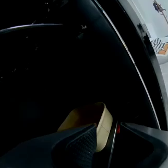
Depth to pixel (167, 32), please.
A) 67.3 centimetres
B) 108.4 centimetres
B) 108.4 centimetres
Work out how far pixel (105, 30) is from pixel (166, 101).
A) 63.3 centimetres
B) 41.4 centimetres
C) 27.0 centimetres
C) 27.0 centimetres
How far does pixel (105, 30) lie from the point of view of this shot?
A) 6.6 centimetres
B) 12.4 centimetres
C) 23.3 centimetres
B) 12.4 centimetres
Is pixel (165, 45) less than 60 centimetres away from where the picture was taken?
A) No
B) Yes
A) No
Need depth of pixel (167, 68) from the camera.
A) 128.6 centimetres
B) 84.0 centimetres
B) 84.0 centimetres
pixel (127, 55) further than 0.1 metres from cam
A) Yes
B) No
A) Yes
